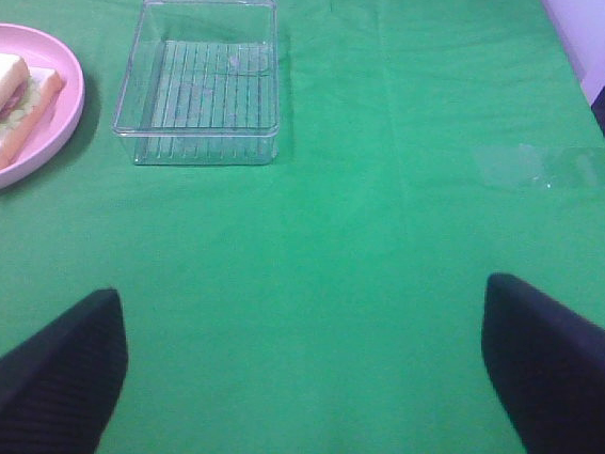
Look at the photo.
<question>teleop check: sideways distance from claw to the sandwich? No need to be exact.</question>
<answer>0.24 meters left</answer>
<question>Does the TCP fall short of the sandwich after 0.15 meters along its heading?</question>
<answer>Yes</answer>
